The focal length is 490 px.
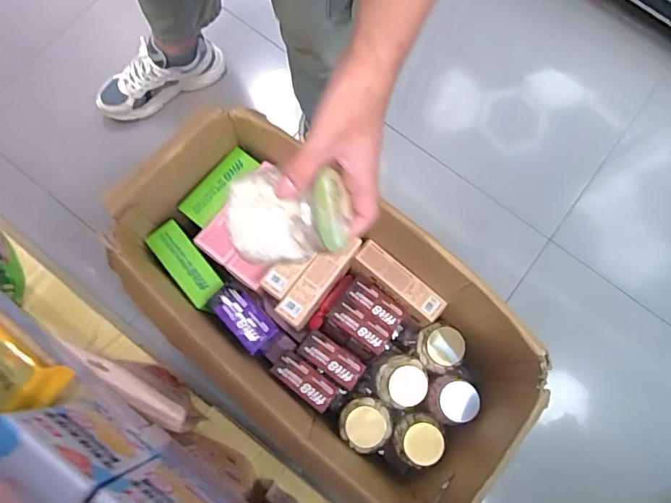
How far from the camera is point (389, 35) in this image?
368 millimetres

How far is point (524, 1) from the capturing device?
136.2cm

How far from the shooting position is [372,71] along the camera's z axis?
14.89 inches

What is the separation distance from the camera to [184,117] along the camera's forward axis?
1.129 meters

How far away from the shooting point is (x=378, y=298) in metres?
0.805

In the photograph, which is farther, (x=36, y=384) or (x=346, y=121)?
(x=36, y=384)

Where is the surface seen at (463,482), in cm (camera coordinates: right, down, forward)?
(17.0, 30.8, 65.1)

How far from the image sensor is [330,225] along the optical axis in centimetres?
41.2

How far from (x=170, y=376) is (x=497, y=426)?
537 mm

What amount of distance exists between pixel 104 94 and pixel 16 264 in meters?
0.412

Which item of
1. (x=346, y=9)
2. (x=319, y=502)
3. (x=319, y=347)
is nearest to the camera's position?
(x=346, y=9)

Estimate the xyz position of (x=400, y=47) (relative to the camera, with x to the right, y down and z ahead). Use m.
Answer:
(0.050, -0.157, 0.375)

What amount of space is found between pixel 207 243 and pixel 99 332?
32.4 centimetres

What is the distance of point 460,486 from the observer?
2.126 feet

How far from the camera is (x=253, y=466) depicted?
84.2 cm

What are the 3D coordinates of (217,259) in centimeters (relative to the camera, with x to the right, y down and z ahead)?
(-18.2, 1.2, 74.9)

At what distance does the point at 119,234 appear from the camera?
0.645 meters

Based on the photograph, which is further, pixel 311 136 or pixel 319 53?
pixel 319 53

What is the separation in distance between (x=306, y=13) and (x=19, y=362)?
0.499m

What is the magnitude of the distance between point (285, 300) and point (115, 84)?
69.6cm

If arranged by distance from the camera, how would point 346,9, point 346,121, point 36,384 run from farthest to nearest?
point 346,9 > point 36,384 > point 346,121

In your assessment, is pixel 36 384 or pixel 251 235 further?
pixel 36 384

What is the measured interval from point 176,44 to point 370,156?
0.782 meters
